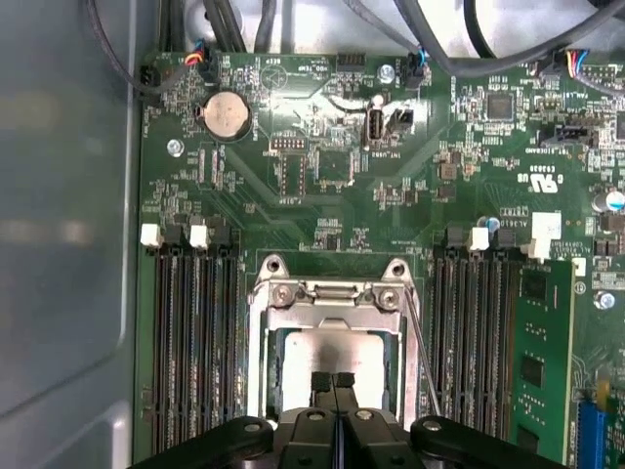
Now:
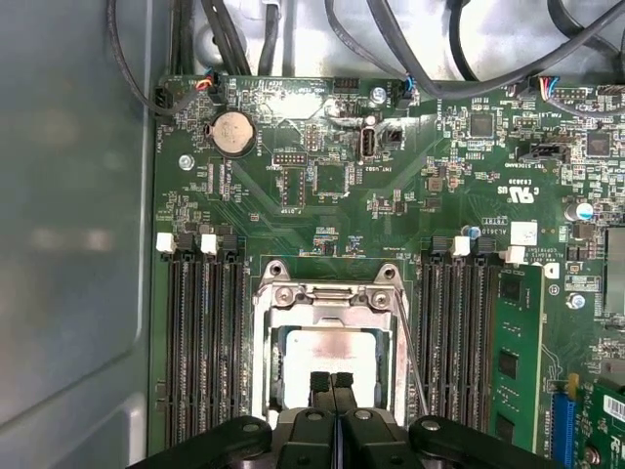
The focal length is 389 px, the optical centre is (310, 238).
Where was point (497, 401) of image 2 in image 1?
[518, 411]
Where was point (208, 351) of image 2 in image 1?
[199, 355]
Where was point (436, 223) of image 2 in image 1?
[449, 214]
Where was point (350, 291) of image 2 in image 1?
[355, 289]
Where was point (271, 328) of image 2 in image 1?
[269, 330]
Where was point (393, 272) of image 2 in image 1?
[402, 268]
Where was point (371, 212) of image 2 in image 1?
[378, 202]
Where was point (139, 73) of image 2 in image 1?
[122, 49]
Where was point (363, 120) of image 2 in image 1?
[370, 101]
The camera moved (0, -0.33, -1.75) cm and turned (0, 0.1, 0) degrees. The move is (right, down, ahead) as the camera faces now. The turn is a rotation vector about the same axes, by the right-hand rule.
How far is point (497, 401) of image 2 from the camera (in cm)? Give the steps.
Match in image 1: (518, 411)
Lens distortion: small
Corrected for the turn = (518, 411) rotated by (0, -0.1, 0) degrees = (517, 411)
Parallax in x = 517 - 497 = 20 px
Pixels from centre = 517 - 310 = 207 px
Depth = (focal length * move right - pixels from centre * move ahead) / parallax = (389 * 0 - 207 * (-1.75)) / 20 = (0 - (-362.25)) / 20 = 362.25 / 20 = 18.1 cm
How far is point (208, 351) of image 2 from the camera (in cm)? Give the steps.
Match in image 1: (199, 355)
Lens distortion: small
Corrected for the turn = (199, 355) rotated by (0, -0.1, 0) degrees = (198, 355)
Parallax in x = 198 - 208 = -10 px
Pixels from centre = 198 - 310 = -112 px
Depth = (focal length * move right - pixels from centre * move ahead) / parallax = (389 * 0 - (-112) * (-1.75)) / (-10) = (0 - 196) / (-10) = -196 / (-10) = 19.6 cm
